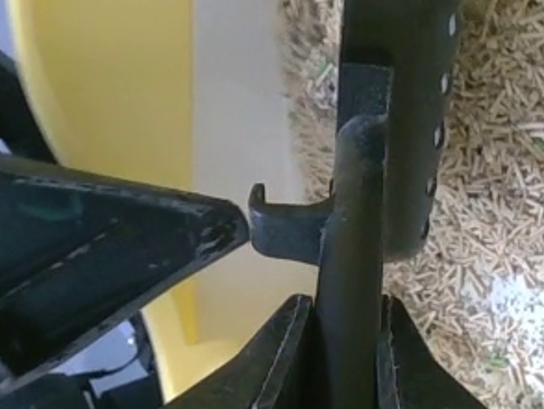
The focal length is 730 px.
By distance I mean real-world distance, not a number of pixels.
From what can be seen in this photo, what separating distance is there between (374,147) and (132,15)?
0.117 m

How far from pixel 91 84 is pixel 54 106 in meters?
0.014

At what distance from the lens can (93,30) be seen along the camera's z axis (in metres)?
0.233

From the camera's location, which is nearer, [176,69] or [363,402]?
[363,402]

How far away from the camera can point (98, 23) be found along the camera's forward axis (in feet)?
0.762

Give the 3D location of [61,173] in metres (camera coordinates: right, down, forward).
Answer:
(-0.059, -0.009, 0.217)

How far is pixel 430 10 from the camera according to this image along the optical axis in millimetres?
156

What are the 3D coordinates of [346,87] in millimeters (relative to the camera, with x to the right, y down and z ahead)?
(17, -26, 162)

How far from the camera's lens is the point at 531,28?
216mm

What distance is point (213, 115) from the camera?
0.280 metres

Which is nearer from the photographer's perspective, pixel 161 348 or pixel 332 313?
pixel 332 313

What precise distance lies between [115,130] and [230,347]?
0.344ft

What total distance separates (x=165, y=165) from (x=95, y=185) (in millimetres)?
61

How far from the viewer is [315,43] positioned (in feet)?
0.907

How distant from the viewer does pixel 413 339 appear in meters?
0.116

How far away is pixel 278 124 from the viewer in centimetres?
30.4
